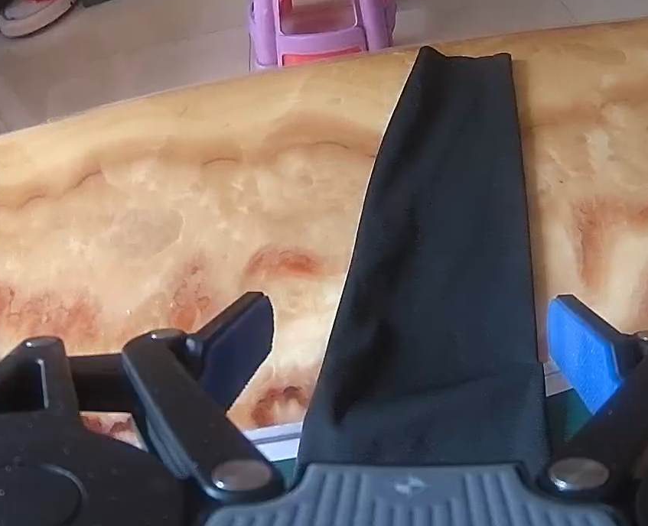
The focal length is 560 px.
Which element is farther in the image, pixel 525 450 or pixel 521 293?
pixel 521 293

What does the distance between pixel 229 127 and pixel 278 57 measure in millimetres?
772

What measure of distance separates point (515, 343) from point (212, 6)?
1.407 metres

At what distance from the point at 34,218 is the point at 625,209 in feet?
1.410

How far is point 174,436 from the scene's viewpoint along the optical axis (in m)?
0.071

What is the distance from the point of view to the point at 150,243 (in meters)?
0.376

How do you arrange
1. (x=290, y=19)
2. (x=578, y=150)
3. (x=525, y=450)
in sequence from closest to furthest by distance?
1. (x=525, y=450)
2. (x=578, y=150)
3. (x=290, y=19)

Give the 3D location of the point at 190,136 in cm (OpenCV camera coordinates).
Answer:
(-10.5, -9.5, 42.7)

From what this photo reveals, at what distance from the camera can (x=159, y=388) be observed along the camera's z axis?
8.3cm

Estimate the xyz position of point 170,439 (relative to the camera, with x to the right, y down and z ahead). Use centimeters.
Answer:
(-2.1, 2.4, 7.1)

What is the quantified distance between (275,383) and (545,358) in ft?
0.482

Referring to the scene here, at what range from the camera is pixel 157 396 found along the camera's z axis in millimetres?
80

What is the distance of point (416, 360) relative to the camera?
0.979ft

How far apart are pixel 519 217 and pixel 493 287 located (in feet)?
0.178

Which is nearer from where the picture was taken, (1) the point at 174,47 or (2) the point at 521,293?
(2) the point at 521,293

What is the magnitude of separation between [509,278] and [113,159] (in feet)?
1.011

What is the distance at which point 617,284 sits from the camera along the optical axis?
0.309 metres

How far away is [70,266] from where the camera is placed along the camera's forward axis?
37.5 centimetres

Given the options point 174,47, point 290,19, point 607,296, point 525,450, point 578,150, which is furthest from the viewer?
point 174,47

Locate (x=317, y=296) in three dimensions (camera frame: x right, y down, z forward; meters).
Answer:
(-0.004, 0.020, 0.338)

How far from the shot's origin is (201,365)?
0.104 metres

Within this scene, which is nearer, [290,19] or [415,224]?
[415,224]

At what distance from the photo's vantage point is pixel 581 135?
0.375 metres
